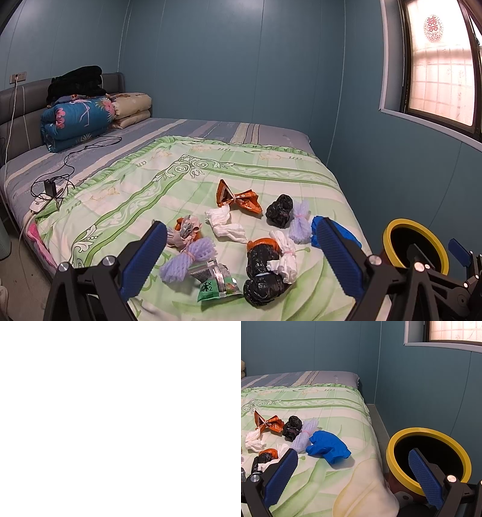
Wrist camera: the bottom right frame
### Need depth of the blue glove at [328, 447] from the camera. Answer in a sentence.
The blue glove at [328, 447] lies at roughly 326 mm from the camera.

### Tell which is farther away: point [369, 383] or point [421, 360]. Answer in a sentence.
Of point [369, 383] and point [421, 360], the more remote from the camera is point [369, 383].

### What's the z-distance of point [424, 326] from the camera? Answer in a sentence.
The depth of point [424, 326] is 826 mm.

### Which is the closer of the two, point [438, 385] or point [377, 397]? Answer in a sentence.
Of point [377, 397] and point [438, 385], the one nearer the lens is point [438, 385].

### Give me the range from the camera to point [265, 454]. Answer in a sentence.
Point [265, 454] lies at roughly 283 mm from the camera.

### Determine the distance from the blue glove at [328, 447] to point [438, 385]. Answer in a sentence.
The blue glove at [328, 447] and point [438, 385] are 576 mm apart.

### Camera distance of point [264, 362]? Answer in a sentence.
In this image, the depth of point [264, 362] is roughly 1522 mm.

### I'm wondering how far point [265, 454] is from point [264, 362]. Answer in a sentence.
The segment joining point [264, 362] and point [265, 454] has a length of 1941 mm.

